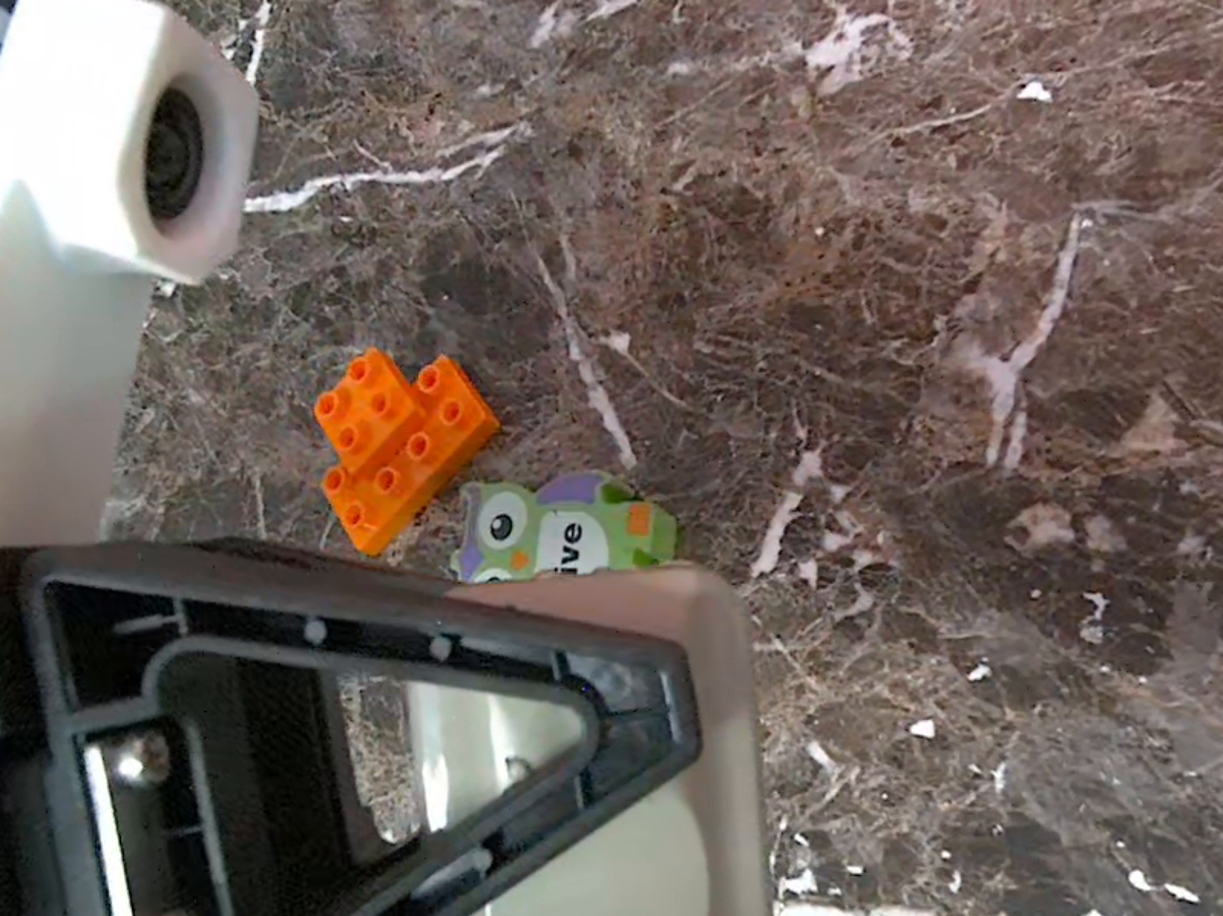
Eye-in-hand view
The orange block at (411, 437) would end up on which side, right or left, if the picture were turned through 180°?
right
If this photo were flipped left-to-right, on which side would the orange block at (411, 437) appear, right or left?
right
